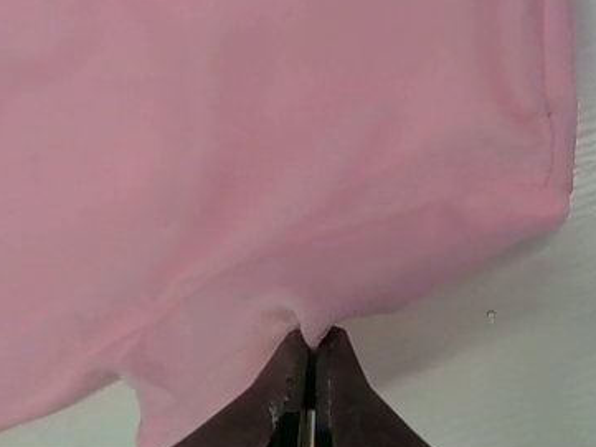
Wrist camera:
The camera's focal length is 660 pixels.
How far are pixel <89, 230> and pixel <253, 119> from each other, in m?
0.089m
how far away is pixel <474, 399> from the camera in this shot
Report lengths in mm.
235mm
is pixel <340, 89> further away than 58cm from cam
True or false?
False
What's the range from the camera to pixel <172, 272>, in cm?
27.5cm
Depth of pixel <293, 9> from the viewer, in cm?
26.4cm
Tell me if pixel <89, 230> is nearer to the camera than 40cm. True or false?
True
